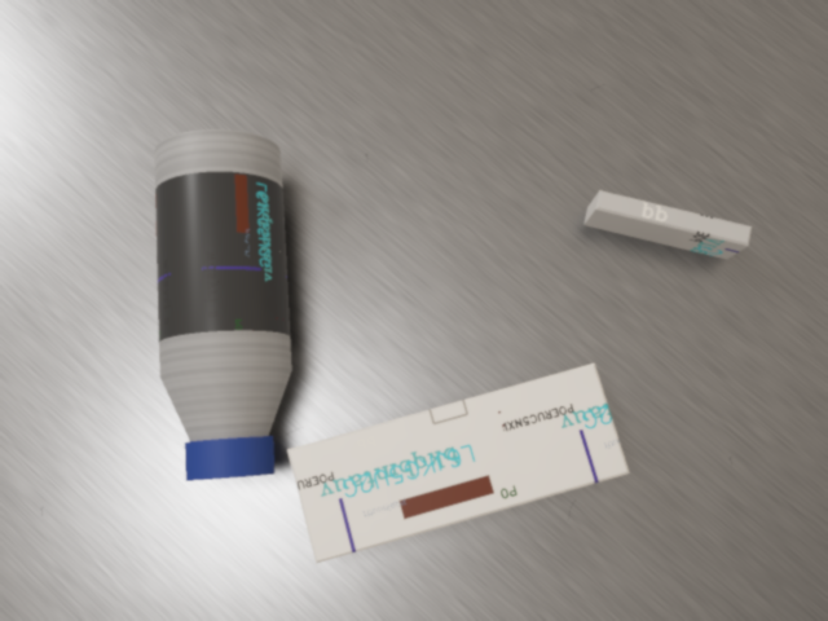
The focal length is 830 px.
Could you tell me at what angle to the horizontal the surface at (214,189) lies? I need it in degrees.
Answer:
7 deg.
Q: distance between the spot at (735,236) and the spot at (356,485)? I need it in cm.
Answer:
16 cm.
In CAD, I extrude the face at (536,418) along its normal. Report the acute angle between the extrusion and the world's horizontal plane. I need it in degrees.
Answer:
90 deg.
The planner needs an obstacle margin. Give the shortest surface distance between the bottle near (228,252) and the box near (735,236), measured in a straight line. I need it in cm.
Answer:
11 cm.
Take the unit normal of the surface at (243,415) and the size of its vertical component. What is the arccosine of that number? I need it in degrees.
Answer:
38 deg.
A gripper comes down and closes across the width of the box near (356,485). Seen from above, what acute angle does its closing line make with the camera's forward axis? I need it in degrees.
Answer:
16 deg.
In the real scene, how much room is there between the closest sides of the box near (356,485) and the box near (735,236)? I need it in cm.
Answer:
6 cm.
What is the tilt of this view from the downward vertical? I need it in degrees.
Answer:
10 deg.
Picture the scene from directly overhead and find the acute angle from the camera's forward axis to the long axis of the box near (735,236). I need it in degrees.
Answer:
76 deg.
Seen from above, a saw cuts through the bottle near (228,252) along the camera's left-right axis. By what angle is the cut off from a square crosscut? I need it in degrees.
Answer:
4 deg.
